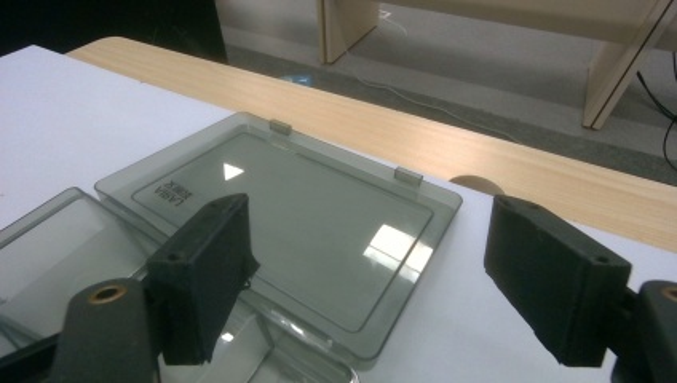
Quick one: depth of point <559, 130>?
~1389 mm
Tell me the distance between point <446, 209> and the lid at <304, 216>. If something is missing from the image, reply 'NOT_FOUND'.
~94 mm
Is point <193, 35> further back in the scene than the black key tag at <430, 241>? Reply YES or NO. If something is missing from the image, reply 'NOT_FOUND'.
NOT_FOUND
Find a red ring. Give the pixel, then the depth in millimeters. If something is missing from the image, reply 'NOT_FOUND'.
NOT_FOUND
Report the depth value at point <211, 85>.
~402 mm
